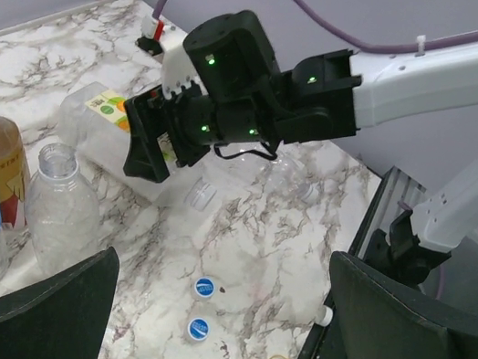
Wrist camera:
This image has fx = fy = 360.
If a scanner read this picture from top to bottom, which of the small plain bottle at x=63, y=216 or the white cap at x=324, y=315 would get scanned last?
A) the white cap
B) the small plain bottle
A
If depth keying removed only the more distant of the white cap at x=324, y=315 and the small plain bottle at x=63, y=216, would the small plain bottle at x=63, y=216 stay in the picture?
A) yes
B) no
A
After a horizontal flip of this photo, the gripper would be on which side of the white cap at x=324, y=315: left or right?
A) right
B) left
A
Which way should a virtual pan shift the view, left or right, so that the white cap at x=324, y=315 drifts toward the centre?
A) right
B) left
A
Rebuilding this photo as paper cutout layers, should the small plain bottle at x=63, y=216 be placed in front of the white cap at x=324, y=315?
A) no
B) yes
B
